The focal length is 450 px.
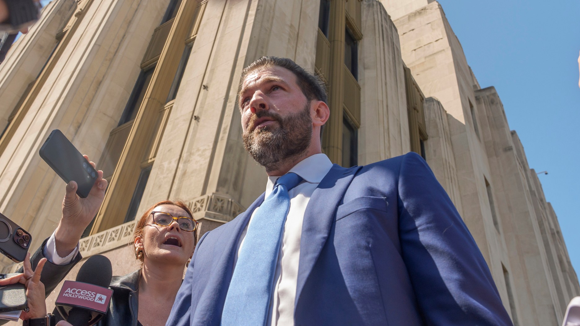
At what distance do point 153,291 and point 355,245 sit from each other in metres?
2.17

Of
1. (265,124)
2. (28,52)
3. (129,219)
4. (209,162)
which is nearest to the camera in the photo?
(265,124)

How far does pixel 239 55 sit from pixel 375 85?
22.4 feet

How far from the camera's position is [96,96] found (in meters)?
10.7

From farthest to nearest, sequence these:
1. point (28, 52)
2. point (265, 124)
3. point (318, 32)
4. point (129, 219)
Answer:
1. point (28, 52)
2. point (318, 32)
3. point (129, 219)
4. point (265, 124)

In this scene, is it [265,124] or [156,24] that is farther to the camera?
[156,24]

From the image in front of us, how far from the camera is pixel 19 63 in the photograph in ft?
46.9

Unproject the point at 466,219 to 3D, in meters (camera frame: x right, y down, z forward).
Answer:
(6.15, 1.97, 15.80)

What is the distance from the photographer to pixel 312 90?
2.72m

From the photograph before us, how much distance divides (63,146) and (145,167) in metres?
6.20

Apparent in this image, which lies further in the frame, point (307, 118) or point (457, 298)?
point (307, 118)

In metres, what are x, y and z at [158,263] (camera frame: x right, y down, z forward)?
(-0.99, 0.75, 3.42)

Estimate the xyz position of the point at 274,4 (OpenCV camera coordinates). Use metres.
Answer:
(-0.32, -3.36, 9.43)

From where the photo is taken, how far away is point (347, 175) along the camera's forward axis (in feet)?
6.54

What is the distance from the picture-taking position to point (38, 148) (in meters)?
9.61

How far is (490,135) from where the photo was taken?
22.8 meters

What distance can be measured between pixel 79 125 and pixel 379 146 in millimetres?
7528

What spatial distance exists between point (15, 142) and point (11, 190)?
6.43 ft

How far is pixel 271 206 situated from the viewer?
203cm

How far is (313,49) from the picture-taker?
34.6ft

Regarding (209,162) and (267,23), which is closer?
(209,162)

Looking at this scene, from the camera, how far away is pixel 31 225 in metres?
8.95

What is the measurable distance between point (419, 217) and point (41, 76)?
46.8ft
